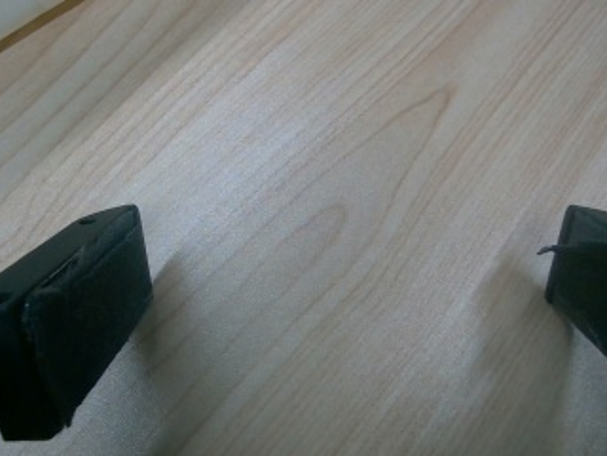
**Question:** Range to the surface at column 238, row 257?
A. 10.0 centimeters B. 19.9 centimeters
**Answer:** A

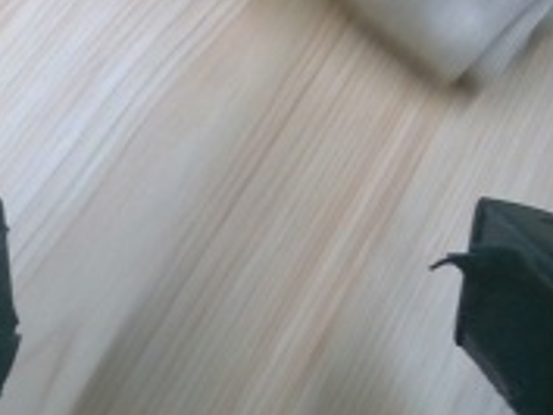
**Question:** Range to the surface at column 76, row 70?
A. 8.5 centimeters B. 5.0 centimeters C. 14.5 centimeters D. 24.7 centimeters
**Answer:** C

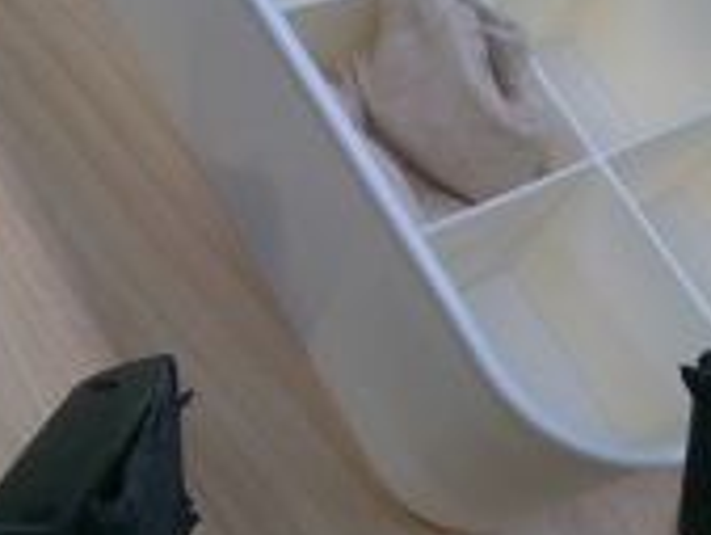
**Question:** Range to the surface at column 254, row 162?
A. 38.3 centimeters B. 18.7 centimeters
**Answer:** B

